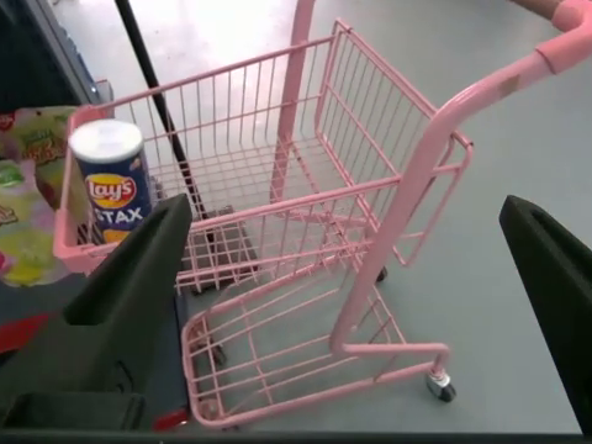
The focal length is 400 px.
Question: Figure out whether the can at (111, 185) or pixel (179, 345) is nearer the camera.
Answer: the can at (111, 185)

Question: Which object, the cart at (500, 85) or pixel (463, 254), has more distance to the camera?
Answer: pixel (463, 254)

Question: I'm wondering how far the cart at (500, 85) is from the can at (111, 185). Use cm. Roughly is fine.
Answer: 39 cm

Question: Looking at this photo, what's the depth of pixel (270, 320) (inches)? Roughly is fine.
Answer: 45 in

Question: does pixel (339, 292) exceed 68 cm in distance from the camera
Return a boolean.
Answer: true

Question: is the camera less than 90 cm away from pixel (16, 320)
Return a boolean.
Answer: true

